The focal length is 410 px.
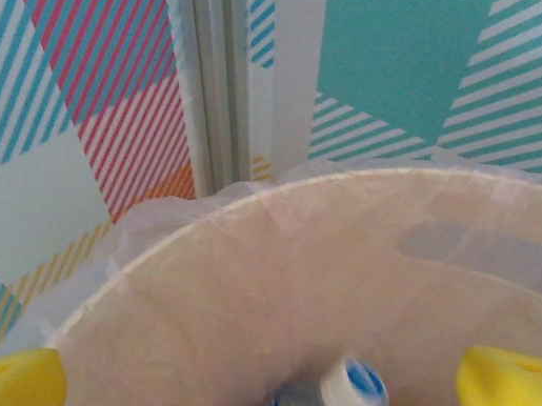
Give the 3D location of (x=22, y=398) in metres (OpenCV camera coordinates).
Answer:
(-0.048, 0.038, 0.077)

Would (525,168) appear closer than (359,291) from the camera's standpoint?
No

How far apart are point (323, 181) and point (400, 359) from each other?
0.129 m

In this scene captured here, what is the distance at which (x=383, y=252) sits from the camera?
180mm

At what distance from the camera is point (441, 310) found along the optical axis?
0.652 feet

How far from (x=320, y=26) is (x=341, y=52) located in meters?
0.020

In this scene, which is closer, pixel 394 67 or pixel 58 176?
pixel 394 67

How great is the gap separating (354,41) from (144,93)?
0.146 meters

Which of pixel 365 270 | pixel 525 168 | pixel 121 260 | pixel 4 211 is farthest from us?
pixel 4 211

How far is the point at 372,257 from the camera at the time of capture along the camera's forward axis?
0.181 metres

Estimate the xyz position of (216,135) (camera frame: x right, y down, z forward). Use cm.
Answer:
(-4.6, -5.6, 34.5)

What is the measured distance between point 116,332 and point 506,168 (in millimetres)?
212

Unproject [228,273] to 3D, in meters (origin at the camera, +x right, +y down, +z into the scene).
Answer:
(-0.016, 0.027, 0.153)

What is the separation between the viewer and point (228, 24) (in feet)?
0.937

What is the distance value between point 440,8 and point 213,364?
19.9 centimetres

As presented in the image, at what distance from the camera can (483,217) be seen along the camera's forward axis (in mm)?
165

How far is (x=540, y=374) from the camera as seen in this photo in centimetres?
7.3

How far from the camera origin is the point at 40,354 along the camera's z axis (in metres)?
0.084

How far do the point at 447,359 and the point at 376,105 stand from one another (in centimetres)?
15.1

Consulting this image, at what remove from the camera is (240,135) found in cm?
35.6

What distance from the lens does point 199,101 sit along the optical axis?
1.066 feet

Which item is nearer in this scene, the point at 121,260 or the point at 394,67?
the point at 121,260

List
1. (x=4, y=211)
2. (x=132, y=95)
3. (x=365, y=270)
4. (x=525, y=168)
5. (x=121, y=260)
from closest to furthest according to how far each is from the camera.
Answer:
(x=121, y=260) → (x=365, y=270) → (x=525, y=168) → (x=4, y=211) → (x=132, y=95)
